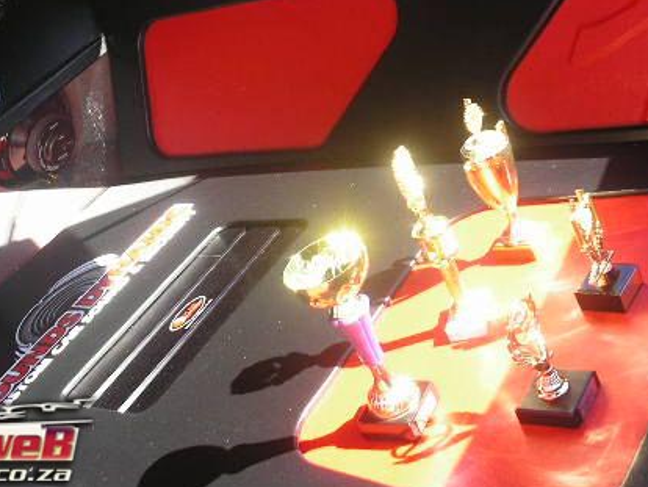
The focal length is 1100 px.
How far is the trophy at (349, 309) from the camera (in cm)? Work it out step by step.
Opposite edges: (313, 240), (413, 439)
True size ≈ 28.8 cm
Size in the image = √((413 − 313)² + (439 − 240)²) = 223 px
Distance = focal length × true size ÷ size in the image = 1100 × 28.8 ÷ 223 = 142.1 cm
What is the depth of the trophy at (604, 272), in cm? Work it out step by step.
Opposite edges: (581, 189), (589, 312)
True size ≈ 16.5 cm
Size in the image = √((589 − 581)² + (312 − 189)²) = 123 px
Distance = focal length × true size ÷ size in the image = 1100 × 16.5 ÷ 123 = 147.6 cm
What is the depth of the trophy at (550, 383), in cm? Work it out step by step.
Opposite edges: (531, 296), (546, 426)
True size ≈ 15.8 cm
Size in the image = √((546 − 531)² + (426 − 296)²) = 131 px
Distance = focal length × true size ÷ size in the image = 1100 × 15.8 ÷ 131 = 132.7 cm
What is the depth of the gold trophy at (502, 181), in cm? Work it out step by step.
Opposite edges: (472, 100), (508, 261)
True size ≈ 24.7 cm
Size in the image = √((508 − 472)² + (261 − 100)²) = 165 px
Distance = focal length × true size ÷ size in the image = 1100 × 24.7 ÷ 165 = 164.7 cm
